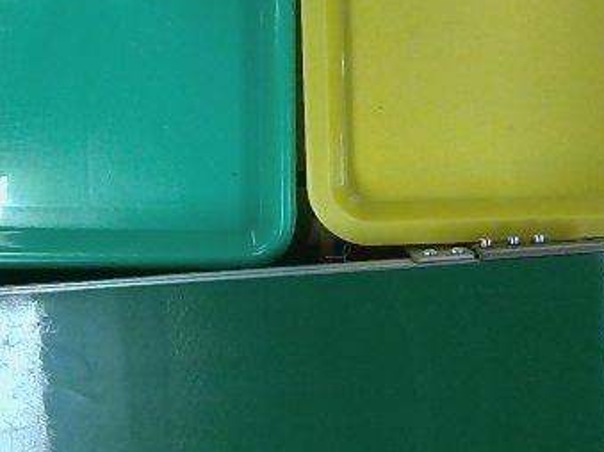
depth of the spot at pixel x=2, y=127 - 0.508 m
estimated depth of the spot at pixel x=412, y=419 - 0.454 m
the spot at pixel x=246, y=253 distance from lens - 0.490 m
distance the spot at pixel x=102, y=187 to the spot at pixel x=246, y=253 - 0.100 m
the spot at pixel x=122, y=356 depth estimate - 0.453 m
